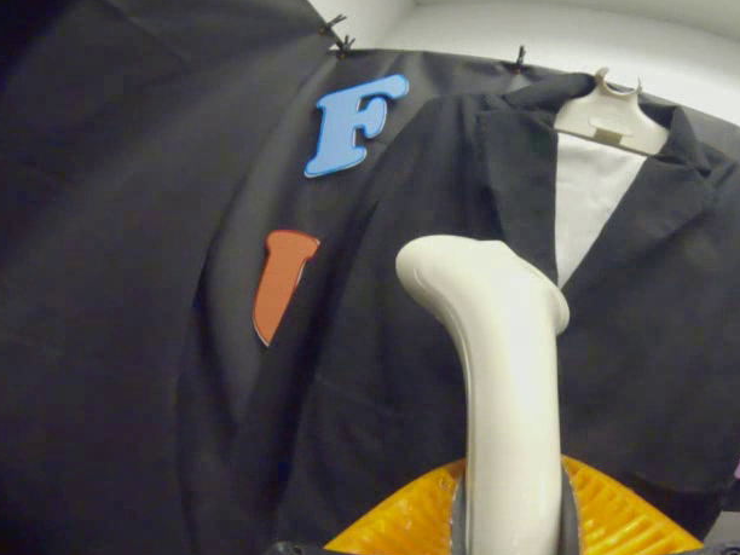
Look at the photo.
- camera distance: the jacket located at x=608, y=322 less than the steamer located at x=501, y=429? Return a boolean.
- False
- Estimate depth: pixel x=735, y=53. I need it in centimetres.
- 76.8 cm
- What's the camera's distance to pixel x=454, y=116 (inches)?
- 14.2 in
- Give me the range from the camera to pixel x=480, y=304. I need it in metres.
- 0.135 m
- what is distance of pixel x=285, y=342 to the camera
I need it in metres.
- 0.301 m
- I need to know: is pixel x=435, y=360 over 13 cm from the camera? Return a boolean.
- True
